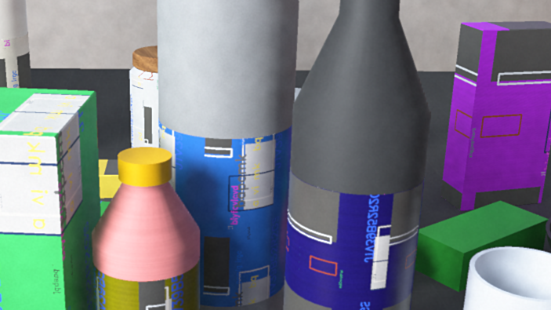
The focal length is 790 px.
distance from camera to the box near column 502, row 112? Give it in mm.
~760 millimetres
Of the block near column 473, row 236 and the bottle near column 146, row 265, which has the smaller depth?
the bottle
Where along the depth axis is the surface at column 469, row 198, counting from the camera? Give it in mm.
~781 millimetres
